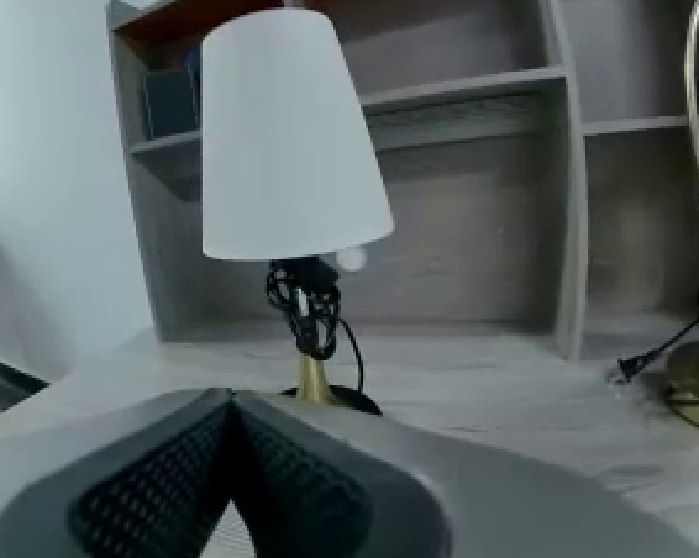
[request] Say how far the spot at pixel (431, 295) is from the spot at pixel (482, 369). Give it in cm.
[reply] 16.5 cm
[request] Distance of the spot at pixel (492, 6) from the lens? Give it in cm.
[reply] 46.4 cm
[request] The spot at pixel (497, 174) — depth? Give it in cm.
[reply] 54.6 cm
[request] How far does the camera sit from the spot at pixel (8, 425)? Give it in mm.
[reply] 338 mm
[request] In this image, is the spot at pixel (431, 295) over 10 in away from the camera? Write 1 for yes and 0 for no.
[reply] 1
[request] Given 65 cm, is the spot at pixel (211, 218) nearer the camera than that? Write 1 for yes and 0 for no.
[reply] 1
